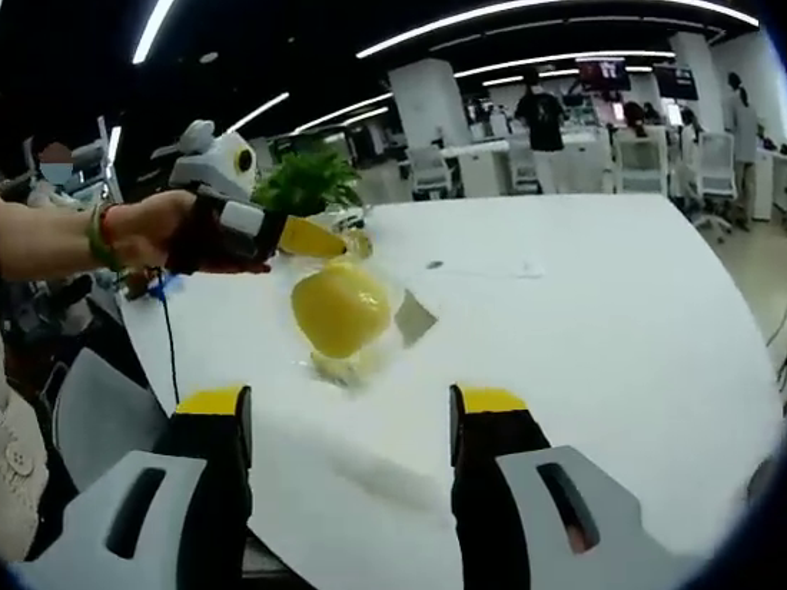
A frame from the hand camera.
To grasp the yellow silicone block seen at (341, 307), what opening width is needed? 7.5 cm or so.
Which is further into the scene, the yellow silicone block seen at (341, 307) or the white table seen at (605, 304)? The white table is further away.
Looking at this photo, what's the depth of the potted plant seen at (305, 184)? Around 87.7 cm.
